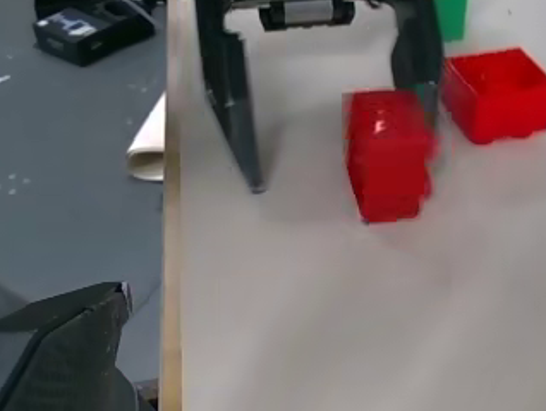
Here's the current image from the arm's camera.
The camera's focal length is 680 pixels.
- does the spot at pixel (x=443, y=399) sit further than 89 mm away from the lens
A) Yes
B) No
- A)
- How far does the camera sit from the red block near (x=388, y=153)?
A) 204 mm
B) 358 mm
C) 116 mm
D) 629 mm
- A)
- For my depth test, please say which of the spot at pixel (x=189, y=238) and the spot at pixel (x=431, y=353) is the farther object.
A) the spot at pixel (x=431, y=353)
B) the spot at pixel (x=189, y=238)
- B)
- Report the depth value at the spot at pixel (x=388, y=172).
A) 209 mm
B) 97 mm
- A)
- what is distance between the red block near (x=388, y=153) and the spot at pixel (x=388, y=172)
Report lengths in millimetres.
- 8 mm.
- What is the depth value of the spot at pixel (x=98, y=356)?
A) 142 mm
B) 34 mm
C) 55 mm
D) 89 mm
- D)
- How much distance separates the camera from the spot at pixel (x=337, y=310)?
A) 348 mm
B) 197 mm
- B)
